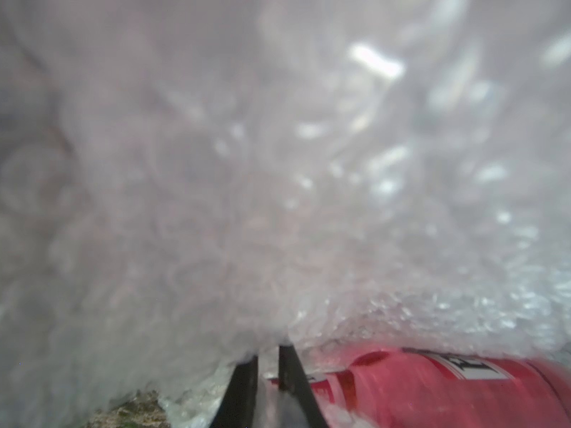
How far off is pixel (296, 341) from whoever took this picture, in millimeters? 144 millimeters
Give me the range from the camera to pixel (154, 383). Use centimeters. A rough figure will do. 14 centimeters
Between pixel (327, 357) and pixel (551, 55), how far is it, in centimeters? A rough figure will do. 17 centimeters
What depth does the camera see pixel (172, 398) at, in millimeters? 147 millimeters
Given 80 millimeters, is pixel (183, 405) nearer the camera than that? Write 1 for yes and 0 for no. 0
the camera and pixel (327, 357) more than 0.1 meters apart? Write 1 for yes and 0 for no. 1
